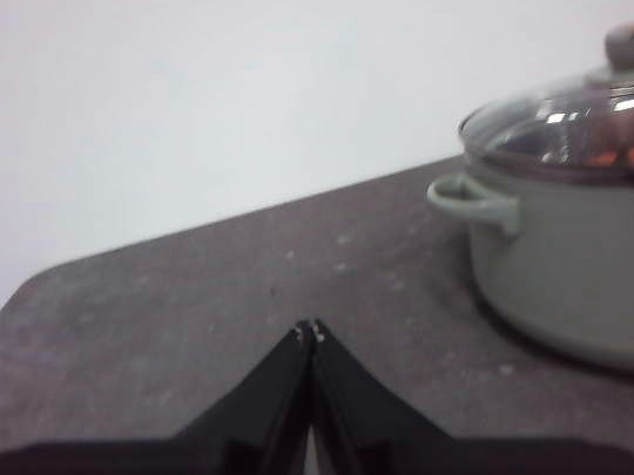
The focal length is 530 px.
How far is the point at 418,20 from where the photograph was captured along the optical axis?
75.4cm

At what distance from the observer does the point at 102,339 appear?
1.790 ft

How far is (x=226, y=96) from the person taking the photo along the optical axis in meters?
0.745

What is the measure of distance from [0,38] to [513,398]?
709 mm

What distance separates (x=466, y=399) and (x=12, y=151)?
25.98 inches

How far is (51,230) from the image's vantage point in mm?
764

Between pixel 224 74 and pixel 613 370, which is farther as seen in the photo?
pixel 224 74

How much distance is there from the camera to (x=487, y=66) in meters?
0.798

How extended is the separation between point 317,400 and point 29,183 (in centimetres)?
74.9

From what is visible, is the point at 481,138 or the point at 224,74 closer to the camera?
the point at 481,138

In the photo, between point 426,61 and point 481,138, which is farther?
point 426,61

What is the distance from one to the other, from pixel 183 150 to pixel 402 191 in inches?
12.40

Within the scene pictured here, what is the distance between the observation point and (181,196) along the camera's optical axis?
78.4 cm

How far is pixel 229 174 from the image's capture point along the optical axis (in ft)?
2.579

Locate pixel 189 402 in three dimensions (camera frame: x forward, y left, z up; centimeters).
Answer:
(41.9, 10.0, -13.0)

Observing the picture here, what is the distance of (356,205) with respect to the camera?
0.724 meters

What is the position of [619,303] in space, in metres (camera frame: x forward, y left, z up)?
(0.303, -0.169, -0.037)
